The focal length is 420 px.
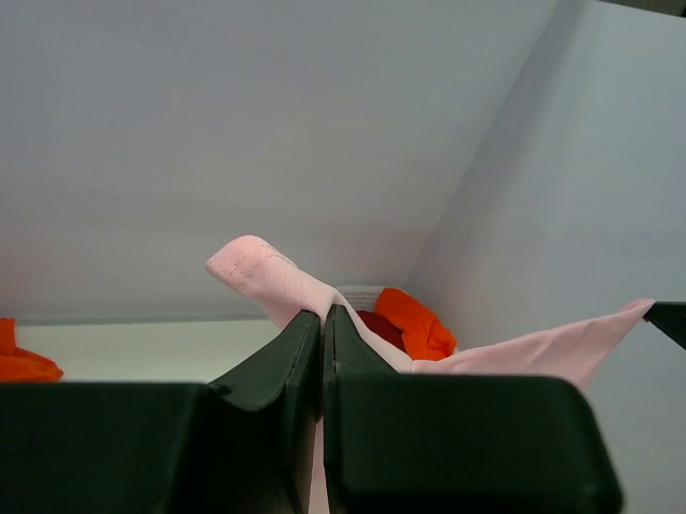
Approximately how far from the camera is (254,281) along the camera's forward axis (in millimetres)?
140

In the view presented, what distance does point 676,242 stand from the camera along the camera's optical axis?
73.9 cm

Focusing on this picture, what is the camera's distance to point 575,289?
2.885 ft

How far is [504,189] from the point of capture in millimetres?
1027

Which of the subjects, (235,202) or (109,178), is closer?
(109,178)

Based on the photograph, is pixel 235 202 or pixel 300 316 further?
pixel 235 202

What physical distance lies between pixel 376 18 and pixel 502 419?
872 millimetres

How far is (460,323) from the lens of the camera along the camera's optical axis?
3.667ft

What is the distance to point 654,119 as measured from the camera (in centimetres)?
77.5

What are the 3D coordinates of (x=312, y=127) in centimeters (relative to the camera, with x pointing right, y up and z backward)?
(-5.3, 27.3, -84.0)

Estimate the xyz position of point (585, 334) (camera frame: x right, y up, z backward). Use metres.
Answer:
(0.224, -0.064, -0.376)

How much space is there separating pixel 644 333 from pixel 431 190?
0.57m

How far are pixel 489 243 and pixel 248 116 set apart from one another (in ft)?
2.15

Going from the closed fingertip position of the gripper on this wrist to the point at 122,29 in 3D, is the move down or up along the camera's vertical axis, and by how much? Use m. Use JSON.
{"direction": "up", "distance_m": 0.360}

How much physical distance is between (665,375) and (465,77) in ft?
2.34

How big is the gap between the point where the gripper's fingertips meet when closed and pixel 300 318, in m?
0.02

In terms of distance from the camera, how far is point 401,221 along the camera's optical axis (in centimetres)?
112.1

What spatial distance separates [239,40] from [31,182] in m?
0.41

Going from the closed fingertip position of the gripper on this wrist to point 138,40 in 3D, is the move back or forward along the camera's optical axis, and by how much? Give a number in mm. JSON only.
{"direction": "forward", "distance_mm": 472}

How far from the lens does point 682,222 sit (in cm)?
73.3

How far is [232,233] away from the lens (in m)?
0.90

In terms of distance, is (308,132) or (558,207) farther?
(558,207)

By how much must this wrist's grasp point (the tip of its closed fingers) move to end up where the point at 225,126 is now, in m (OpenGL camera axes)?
(-0.200, 0.266, -0.609)

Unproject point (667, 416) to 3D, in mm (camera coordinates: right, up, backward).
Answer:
(581, -270, -732)

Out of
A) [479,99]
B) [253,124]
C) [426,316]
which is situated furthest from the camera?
[426,316]

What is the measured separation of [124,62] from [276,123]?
269mm

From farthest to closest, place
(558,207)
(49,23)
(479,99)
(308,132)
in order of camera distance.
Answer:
(479,99) > (558,207) > (308,132) > (49,23)
